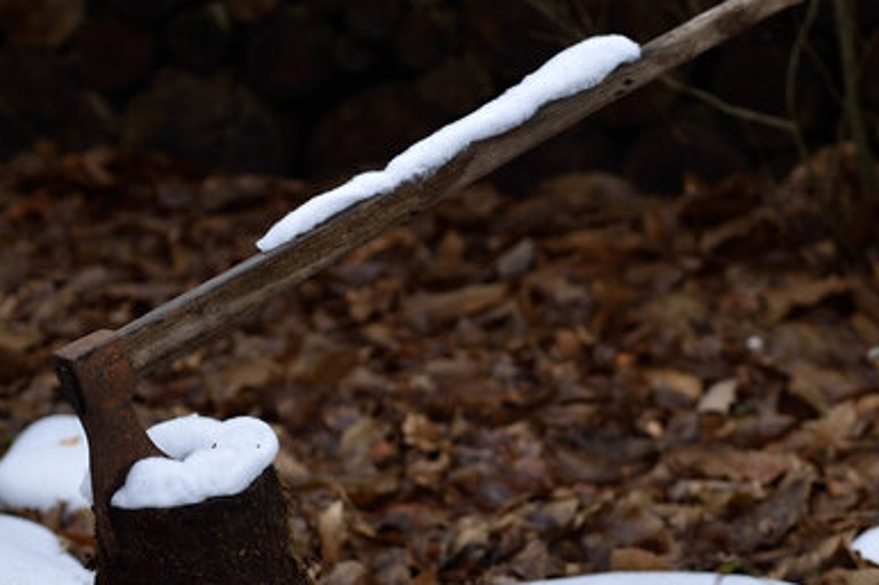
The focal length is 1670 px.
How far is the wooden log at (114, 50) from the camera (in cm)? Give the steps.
Edges: (71, 52), (156, 51)
Physical size ≈ 30.6 cm
Size in pixels = sqrt((156 - 71)^2 + (52 - 51)^2) = 85 px
Depth = focal length * physical size / size in pixels = 1670 * 30.6 / 85 = 601.2 cm
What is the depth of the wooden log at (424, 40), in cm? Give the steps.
Edges: (419, 8), (419, 73)
Physical size ≈ 22.0 cm
Size in pixels = 73 - 8 = 65 px
Depth = focal length * physical size / size in pixels = 1670 * 22.0 / 65 = 565.2 cm
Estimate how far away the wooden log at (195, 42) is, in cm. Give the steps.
Edges: (201, 4), (201, 73)
Physical size ≈ 24.5 cm
Size in pixels = 73 - 4 = 69 px
Depth = focal length * physical size / size in pixels = 1670 * 24.5 / 69 = 593.0 cm
